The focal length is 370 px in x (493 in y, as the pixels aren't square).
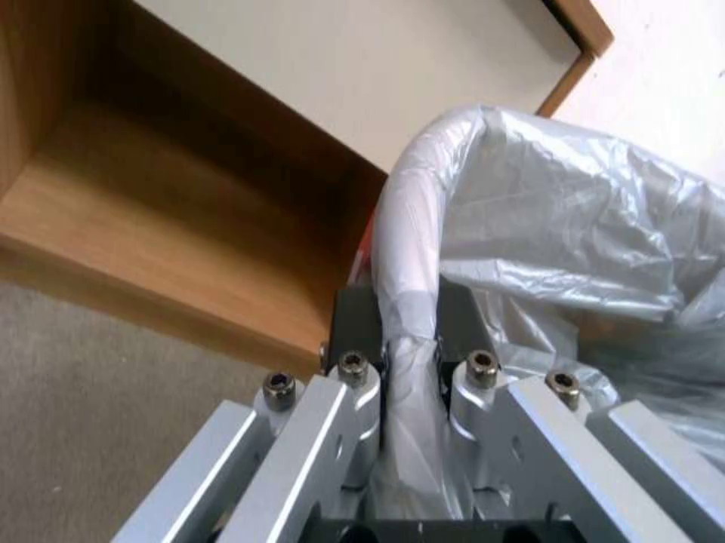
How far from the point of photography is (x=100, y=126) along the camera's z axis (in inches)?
17.05

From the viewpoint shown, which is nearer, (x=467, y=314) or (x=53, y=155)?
(x=467, y=314)

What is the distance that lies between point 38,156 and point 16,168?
0.111ft

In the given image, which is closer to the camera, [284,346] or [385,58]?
[385,58]

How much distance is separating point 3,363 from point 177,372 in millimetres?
145

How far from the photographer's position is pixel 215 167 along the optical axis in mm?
516

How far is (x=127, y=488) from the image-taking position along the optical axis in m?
0.338

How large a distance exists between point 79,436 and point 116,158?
23.2 cm

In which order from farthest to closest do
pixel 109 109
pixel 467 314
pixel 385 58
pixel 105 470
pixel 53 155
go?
pixel 109 109
pixel 53 155
pixel 105 470
pixel 385 58
pixel 467 314

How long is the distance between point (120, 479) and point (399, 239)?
361 millimetres

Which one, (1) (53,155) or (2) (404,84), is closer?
(2) (404,84)

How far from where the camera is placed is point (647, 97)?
2.377 feet

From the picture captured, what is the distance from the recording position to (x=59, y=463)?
31.8cm

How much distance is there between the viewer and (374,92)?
0.281 metres

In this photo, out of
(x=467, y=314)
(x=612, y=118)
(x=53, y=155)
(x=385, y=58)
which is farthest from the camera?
(x=612, y=118)

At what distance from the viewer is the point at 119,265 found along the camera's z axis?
0.365 meters

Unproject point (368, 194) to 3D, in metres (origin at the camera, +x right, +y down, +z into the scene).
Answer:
(0.007, -0.084, 0.550)

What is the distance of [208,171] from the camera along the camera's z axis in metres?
0.503

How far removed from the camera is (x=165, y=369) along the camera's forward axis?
1.338 ft

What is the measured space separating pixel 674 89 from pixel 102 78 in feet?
3.241

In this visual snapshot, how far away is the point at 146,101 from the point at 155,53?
6.4cm

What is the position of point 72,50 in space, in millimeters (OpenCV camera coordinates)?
(-304, -173, 382)

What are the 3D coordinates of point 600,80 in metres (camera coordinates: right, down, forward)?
(0.451, -0.271, 0.694)
